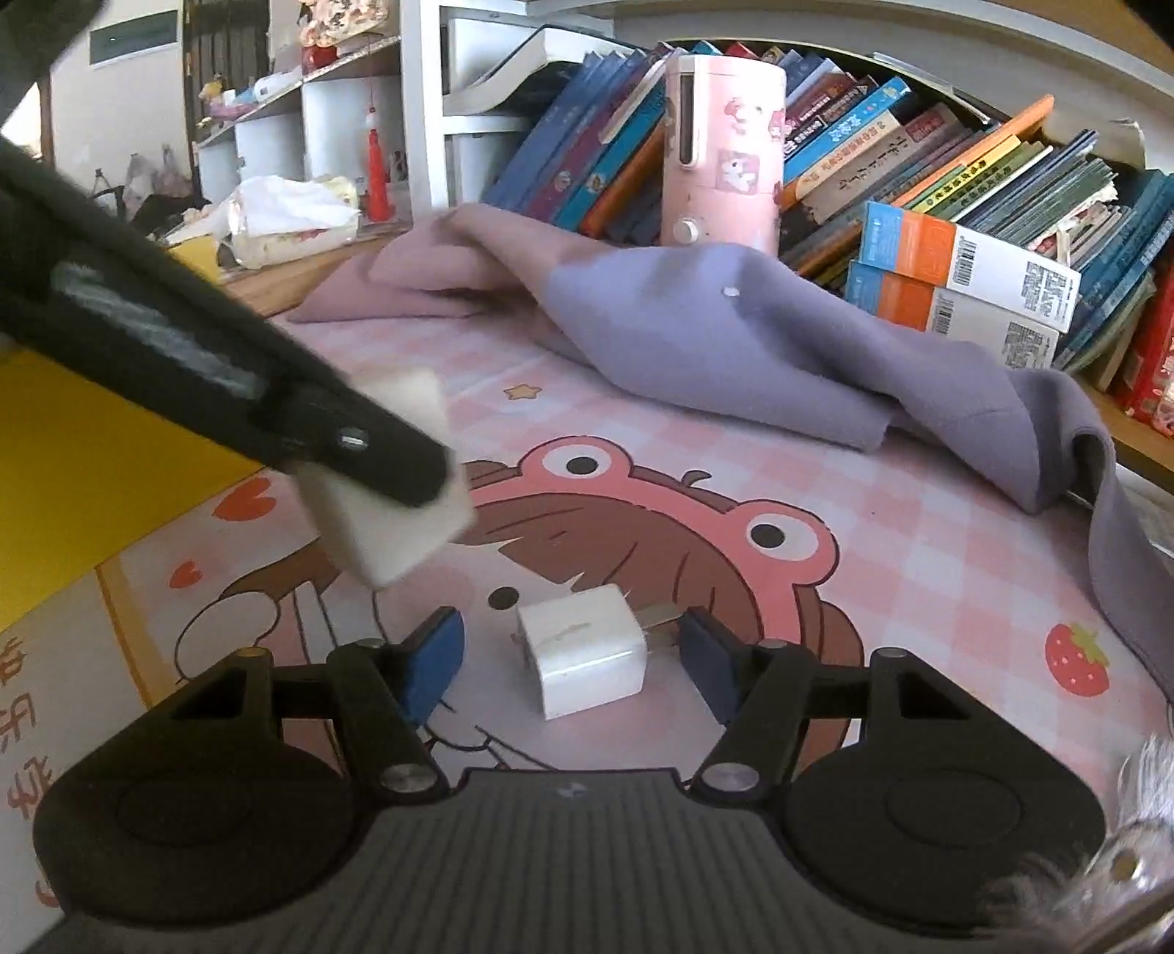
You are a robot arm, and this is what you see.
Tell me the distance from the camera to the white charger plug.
around 0.130m
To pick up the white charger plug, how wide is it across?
around 0.030m
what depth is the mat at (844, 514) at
around 0.209m
